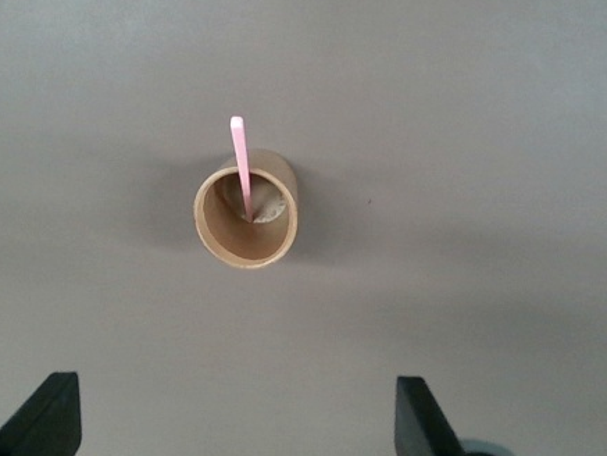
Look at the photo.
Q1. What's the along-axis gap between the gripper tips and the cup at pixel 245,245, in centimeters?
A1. I'd say 31 cm.

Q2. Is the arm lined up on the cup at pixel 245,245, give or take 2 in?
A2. Yes

